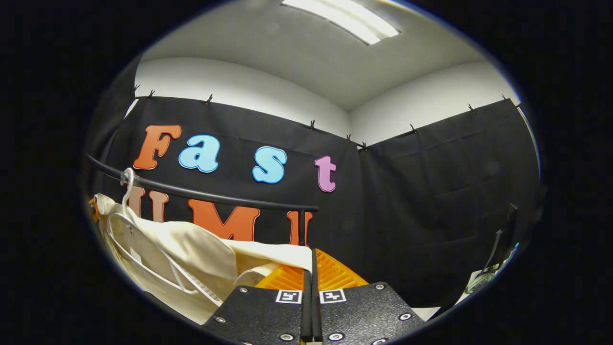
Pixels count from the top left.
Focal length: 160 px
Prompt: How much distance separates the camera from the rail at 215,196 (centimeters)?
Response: Estimated at 24.9 cm.

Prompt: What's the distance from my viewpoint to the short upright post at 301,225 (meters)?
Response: Around 0.407 m.

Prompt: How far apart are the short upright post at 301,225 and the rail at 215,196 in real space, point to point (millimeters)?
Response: Looks like 251 mm.

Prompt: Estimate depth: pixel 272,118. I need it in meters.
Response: The camera is 1.028 m from pixel 272,118.

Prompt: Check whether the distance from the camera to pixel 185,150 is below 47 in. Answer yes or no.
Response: yes

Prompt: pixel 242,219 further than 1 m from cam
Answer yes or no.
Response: no

